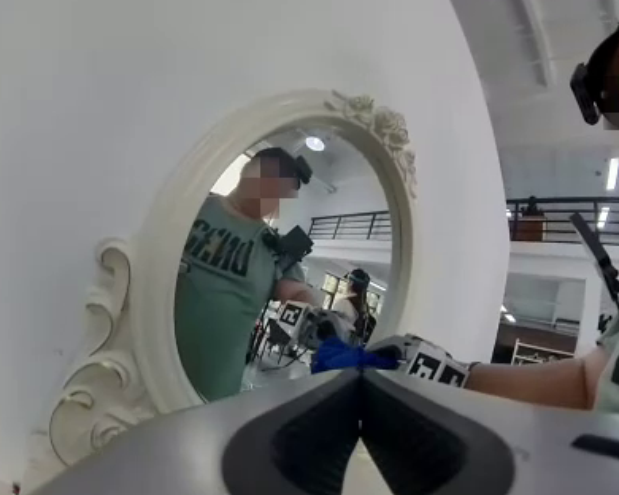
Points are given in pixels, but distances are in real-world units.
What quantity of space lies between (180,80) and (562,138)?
19.771 ft

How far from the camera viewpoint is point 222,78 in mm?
298

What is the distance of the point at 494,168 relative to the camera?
1.13 metres

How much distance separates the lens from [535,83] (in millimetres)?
2712

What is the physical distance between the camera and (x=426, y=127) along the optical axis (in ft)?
1.97

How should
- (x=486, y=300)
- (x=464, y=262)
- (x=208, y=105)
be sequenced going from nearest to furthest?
(x=208, y=105)
(x=464, y=262)
(x=486, y=300)

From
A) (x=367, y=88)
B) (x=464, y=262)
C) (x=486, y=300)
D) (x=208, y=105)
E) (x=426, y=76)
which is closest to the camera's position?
(x=208, y=105)

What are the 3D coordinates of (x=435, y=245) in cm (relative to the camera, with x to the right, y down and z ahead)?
(35.6, -0.8, 61.8)

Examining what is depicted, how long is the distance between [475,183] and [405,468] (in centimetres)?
112.0

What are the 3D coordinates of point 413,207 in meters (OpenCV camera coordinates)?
(0.243, -0.098, 0.526)

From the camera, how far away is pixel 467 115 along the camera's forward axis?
84.0 centimetres

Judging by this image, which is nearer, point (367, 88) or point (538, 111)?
point (367, 88)

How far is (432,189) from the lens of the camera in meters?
0.61

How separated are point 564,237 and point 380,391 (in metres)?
4.91

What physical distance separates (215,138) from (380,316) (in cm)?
48.3

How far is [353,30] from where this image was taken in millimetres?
429

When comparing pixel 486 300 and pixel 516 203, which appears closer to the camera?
pixel 486 300

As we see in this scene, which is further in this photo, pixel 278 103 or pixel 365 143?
pixel 365 143

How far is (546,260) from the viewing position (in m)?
2.45

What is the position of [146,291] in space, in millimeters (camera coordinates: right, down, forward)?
(-176, 45, 241)

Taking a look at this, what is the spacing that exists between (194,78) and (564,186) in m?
6.42

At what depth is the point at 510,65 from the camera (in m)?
2.81

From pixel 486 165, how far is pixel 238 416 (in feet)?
4.62
